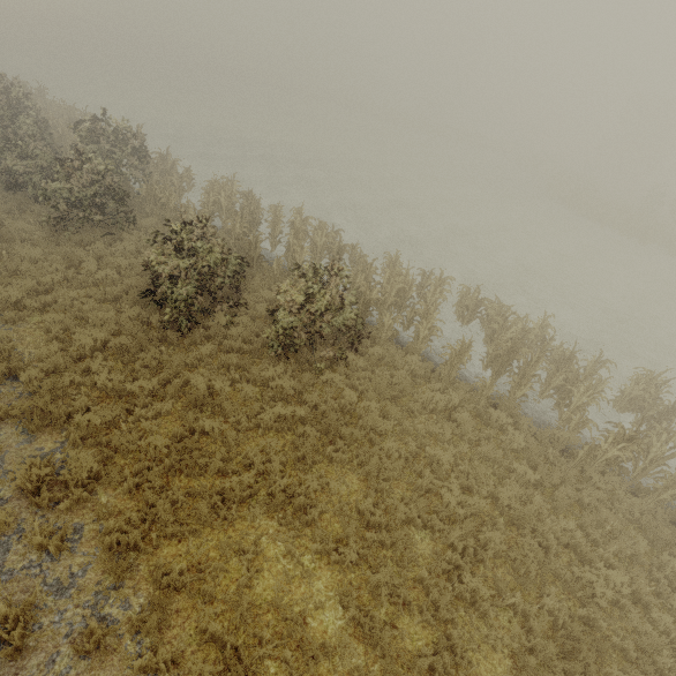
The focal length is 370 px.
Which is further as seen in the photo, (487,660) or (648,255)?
(648,255)

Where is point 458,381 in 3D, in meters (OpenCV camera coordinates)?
(3.69, 1.33, 11.31)

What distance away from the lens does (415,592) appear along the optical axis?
6618 mm

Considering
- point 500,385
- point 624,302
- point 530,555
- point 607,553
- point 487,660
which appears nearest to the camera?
point 487,660

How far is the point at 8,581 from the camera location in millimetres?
5461

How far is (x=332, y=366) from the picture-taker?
10.8 meters

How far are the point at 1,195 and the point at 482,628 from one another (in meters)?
20.3

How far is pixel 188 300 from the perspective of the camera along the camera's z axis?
32.0 ft

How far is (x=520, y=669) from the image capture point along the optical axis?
6.03 m

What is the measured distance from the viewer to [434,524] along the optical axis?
24.5 ft

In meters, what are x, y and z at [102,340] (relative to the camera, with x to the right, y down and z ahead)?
(-6.15, 0.08, 9.63)

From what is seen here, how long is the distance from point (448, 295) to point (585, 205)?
2754cm

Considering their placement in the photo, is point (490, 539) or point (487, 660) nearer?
point (487, 660)

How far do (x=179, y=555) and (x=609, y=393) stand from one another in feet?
46.4

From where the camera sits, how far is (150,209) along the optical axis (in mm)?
15968

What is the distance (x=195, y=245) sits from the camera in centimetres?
944

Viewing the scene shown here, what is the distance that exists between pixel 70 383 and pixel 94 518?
11.7ft

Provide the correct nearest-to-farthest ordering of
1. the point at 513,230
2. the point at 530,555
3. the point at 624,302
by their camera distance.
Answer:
the point at 530,555, the point at 624,302, the point at 513,230

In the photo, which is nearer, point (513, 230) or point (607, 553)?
point (607, 553)
